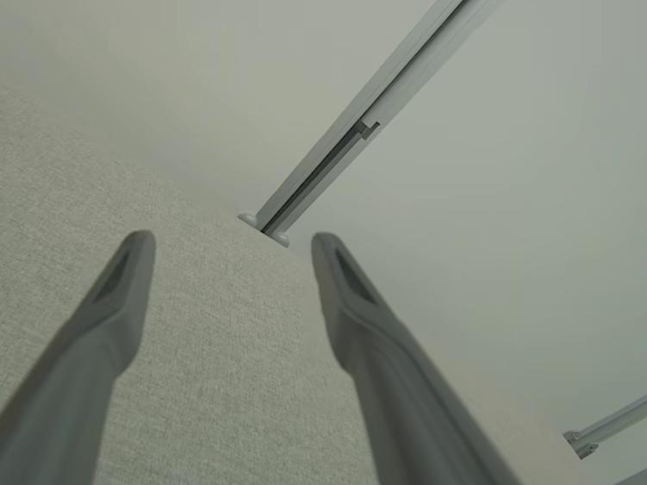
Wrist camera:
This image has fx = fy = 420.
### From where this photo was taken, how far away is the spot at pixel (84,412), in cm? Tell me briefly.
Approximately 6.4 cm.

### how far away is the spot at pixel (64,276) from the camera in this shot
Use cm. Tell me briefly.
Maybe 22.9 cm.

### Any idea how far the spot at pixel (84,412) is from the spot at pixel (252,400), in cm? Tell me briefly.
About 21.8 cm.

